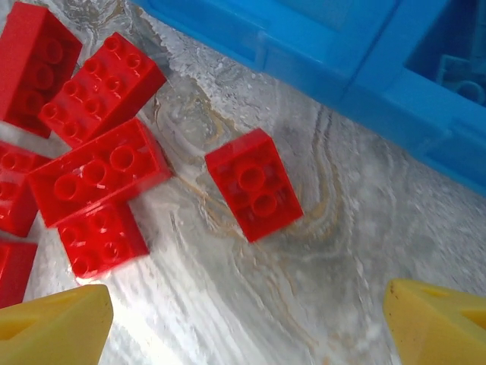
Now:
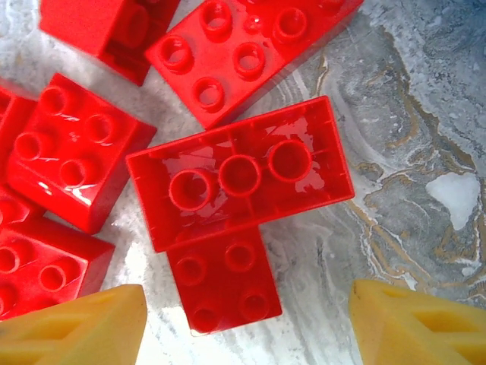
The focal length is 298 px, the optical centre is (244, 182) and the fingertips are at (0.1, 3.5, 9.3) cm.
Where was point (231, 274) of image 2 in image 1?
[98, 236]
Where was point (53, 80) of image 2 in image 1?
out of view
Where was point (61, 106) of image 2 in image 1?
out of view
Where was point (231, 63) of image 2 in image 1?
[86, 111]
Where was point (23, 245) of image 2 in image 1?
out of view
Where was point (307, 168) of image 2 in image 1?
[132, 160]
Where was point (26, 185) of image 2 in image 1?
out of view
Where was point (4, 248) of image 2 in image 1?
out of view
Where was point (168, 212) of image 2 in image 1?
[55, 203]
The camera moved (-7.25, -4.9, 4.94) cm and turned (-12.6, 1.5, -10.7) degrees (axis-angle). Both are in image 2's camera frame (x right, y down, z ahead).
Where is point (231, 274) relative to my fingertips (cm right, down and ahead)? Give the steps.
In image 1: (98, 236)
Lens distortion: small
Without the rotation = (98, 236) rotated by (12.6, -1.5, 10.7) degrees = (88, 142)
Parallax in x = 88 - 231 = -143 px
Pixels from centre = 88 - 244 = -156 px
Depth = (focal length * move right - pixels from centre * move ahead) / parallax = (298 * (-7.25) - (-156) * 4.94) / (-143) = (-2160.5 - (-770.64)) / (-143) = -1389.86 / (-143) = 9.7 cm
Right of the camera = (x - centre x) * depth / focal length = (231 - 244) * 9.7 / 298 = -0.4 cm
Down from the camera = (y - centre y) * depth / focal length = (274 - 182) * 9.7 / 298 = 3.0 cm
Offset = (right, down, depth) - fingertips = (-0.4, 3.0, 9.7) - (0.1, 3.5, 9.3) = (-0.5, -0.5, 0.4) cm
Would the fingertips close on that exact spot? maybe
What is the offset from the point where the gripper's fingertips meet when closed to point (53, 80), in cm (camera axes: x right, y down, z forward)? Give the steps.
In image 1: out of view, so can't triangulate
Depth by eye ~ 9.5 cm
Right of the camera = (x - centre x) * depth / focal length = (53 - 244) * 9.5 / 298 = -6.1 cm
Down from the camera = (y - centre y) * depth / focal length = (80 - 182) * 9.5 / 298 = -3.3 cm
Offset = (right, down, depth) - fingertips = (-6.1, -3.3, 9.5) - (0.1, 3.5, 9.3) = (-6.2, -6.8, 0.2) cm
Would the fingertips close on that exact spot? no
